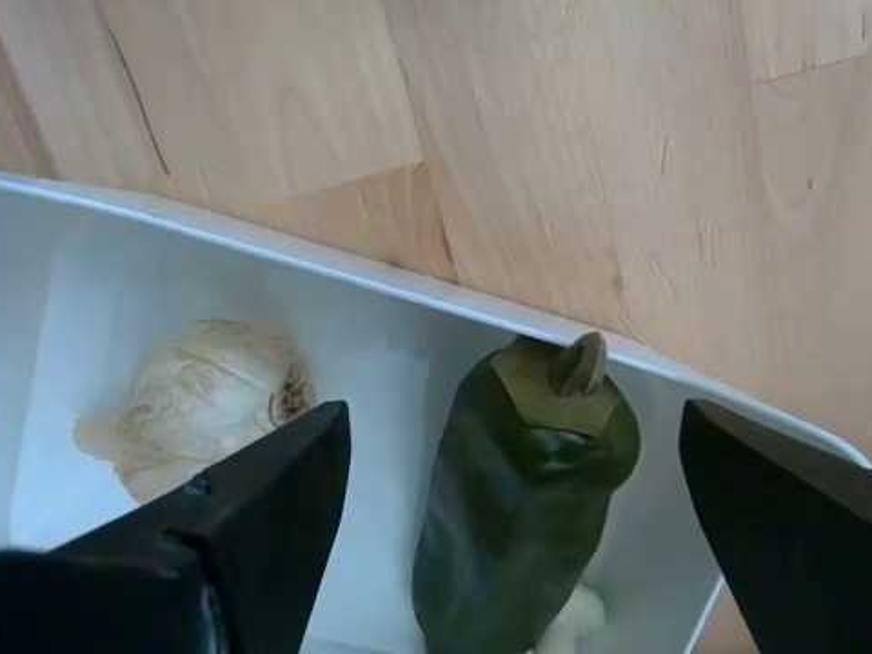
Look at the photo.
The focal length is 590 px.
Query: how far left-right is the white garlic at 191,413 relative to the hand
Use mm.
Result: left: 69
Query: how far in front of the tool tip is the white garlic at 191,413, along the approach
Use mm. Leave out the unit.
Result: 12
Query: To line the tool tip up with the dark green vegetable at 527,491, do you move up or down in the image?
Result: down
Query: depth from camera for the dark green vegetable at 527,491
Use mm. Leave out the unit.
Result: 115
